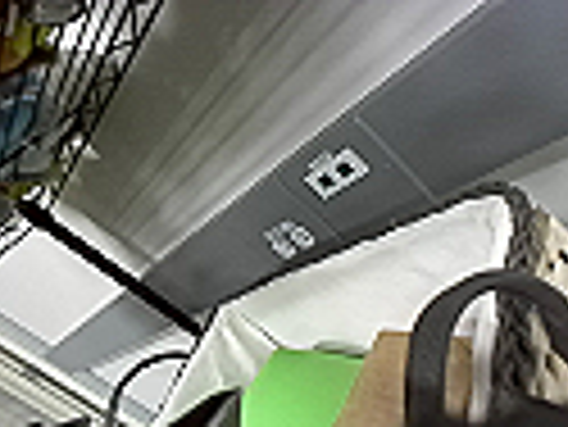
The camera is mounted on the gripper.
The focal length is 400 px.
Please compare pixel column 261, row 243 and pixel column 2, row 134 and say which is nearer to the camera. Pixel column 2, row 134.
Using depth, how far is pixel column 243, row 129 from pixel column 84, row 302, in m? 0.789 m.
farther from camera: pixel column 243, row 129 or pixel column 84, row 302? Pixel column 84, row 302.
Pixel column 402, row 161 is how far from the camera, in m? 0.370 m.
Quick one: depth of pixel column 543, row 233, in m? 0.190 m.
Say the depth of pixel column 533, row 261. (Unit: m) 0.179 m.
